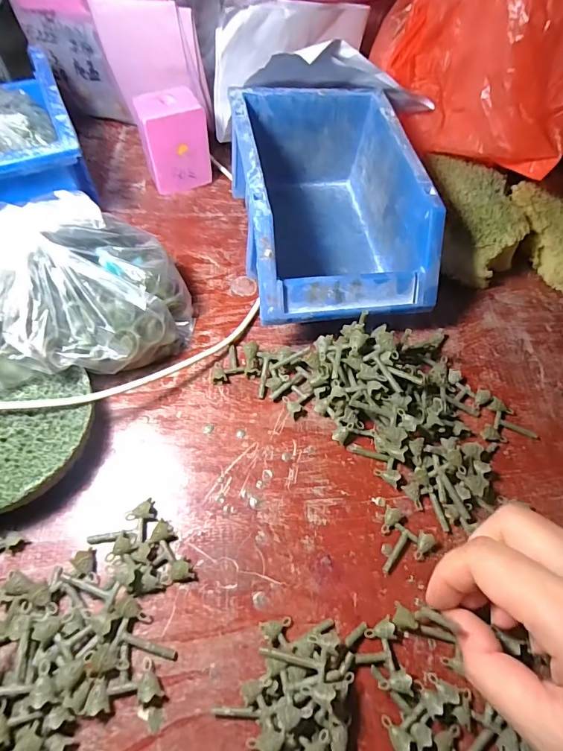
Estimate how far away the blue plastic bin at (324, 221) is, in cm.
31.0
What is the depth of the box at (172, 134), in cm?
35.1
